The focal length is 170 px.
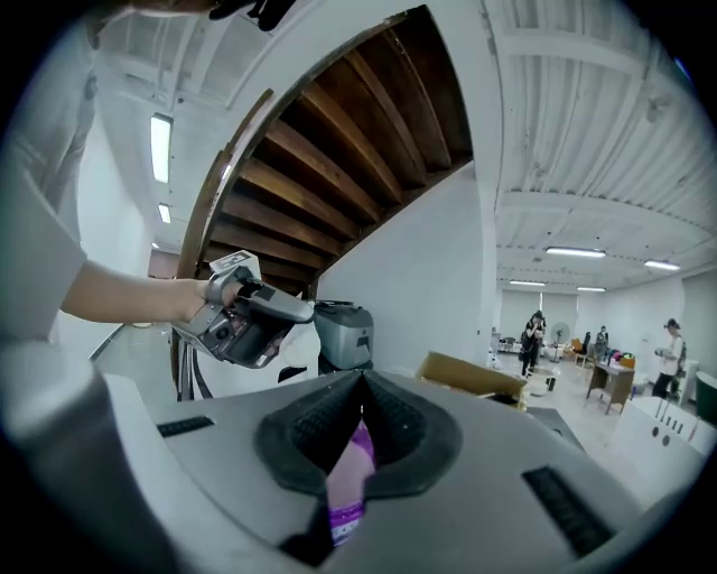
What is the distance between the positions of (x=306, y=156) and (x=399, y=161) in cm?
70.4

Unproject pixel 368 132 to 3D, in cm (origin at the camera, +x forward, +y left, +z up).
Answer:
(88.0, -3.5, 101.6)

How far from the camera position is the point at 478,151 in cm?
93.5

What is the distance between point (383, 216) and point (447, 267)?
0.774 metres

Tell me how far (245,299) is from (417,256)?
1.401 m

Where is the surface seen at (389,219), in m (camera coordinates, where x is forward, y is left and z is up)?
(1.568, -0.259, 0.668)

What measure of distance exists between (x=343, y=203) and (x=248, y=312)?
1.362m

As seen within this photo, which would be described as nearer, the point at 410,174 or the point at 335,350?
the point at 335,350

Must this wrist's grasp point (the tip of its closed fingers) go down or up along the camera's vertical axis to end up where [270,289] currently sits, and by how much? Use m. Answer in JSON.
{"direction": "up", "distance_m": 0.051}

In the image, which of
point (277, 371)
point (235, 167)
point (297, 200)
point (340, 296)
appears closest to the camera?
point (277, 371)

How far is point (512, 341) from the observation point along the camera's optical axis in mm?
4346

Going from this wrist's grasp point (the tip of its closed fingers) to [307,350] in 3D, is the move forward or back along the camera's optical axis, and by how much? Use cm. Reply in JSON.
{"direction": "forward", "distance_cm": 6.2}

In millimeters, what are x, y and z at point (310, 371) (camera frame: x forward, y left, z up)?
(714, 238, -385)

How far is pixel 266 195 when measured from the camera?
1.006 meters

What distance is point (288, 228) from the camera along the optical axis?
1285 millimetres

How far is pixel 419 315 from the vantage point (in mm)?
1356

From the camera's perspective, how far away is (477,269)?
3.837 feet

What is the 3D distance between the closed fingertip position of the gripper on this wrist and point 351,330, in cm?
105.9

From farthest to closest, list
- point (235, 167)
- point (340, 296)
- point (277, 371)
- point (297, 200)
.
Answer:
point (340, 296)
point (297, 200)
point (235, 167)
point (277, 371)

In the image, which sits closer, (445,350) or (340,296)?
(445,350)

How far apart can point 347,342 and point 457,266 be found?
1.024m

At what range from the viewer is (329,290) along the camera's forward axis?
1905mm

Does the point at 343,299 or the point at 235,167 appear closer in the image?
the point at 235,167

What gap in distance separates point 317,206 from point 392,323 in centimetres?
116.0

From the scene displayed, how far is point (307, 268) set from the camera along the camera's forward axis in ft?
6.516

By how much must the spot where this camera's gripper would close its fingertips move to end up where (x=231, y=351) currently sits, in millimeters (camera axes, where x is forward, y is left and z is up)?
(65, 155, -26)

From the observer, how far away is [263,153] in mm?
750
